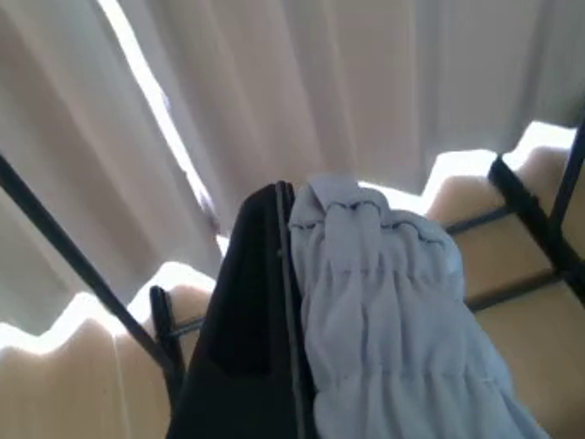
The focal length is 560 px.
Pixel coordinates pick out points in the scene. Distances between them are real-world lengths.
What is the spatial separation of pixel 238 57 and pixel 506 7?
0.43 m

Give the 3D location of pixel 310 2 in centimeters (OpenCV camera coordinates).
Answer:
(2.1, -29.9, 78.1)

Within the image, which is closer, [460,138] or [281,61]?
[281,61]

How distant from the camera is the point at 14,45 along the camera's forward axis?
0.70m

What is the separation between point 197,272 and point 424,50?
23.01 inches

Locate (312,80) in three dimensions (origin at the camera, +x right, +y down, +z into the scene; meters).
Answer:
(0.025, -0.211, 0.854)

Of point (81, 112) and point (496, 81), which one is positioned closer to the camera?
point (81, 112)

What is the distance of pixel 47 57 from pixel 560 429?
921mm

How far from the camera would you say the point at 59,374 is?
3.566 feet

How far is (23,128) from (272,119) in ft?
1.21

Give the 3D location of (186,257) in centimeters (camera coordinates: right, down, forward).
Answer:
(-20.9, 7.1, 107.8)

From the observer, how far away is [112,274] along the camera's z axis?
1.04 metres

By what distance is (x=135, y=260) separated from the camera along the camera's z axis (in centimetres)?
106.4

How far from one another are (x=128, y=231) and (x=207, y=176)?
20.8 centimetres

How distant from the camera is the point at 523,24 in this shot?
92.6cm

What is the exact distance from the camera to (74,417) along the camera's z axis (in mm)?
1035

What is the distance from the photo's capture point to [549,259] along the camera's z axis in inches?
40.94

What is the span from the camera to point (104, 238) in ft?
3.21

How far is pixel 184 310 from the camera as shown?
1.12 m

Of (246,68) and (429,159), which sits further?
(429,159)

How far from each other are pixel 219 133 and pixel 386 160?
1.112 ft
